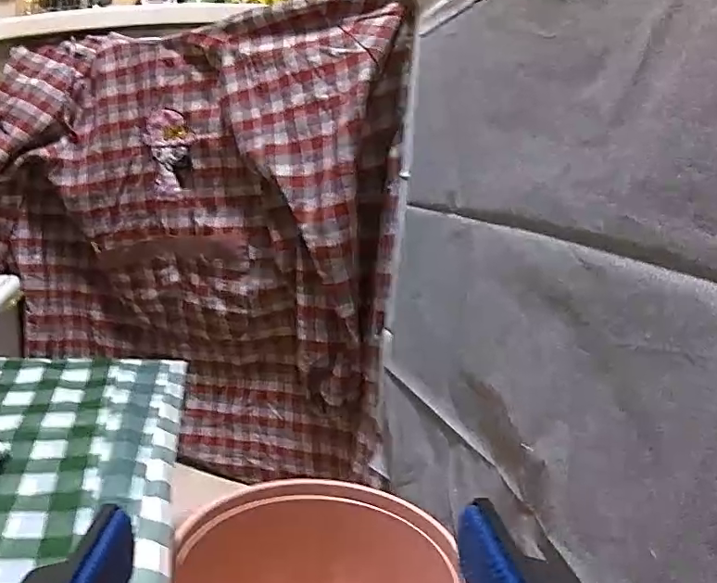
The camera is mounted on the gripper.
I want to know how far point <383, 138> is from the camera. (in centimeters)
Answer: 70.9 cm
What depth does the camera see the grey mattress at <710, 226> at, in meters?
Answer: 0.230 m
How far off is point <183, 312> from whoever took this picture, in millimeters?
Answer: 927 mm
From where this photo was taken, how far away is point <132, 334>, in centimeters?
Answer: 99.9 cm
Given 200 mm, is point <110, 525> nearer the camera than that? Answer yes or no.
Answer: yes
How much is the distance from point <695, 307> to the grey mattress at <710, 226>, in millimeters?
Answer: 39 mm
